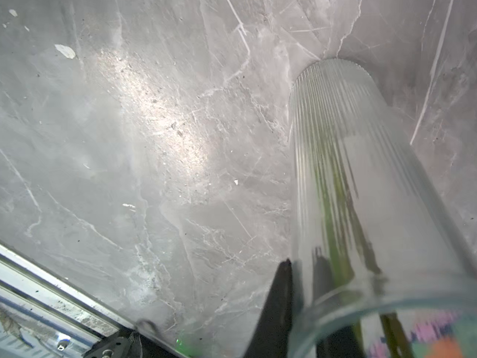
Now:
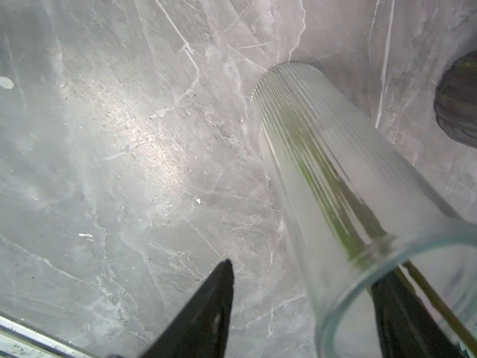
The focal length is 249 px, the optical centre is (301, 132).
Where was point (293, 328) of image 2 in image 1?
hidden
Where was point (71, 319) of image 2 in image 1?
[110, 282]
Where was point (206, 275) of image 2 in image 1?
[236, 254]
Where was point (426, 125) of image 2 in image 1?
[470, 124]
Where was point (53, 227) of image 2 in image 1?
[101, 195]
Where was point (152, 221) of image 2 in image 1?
[191, 197]
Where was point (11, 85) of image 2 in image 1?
[72, 55]
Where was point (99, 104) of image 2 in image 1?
[152, 79]
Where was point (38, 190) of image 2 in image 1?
[89, 159]
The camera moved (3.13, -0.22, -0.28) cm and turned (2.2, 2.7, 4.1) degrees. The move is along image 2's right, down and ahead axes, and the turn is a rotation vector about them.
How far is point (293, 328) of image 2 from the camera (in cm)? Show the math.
In image 1: hidden, so can't triangulate
Depth by eye ≈ 39.9 cm
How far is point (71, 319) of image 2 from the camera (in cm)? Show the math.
In image 1: (110, 282)
Lens distortion: small, but non-square pixels can throw off triangulation
Depth by eye ≈ 28.6 cm
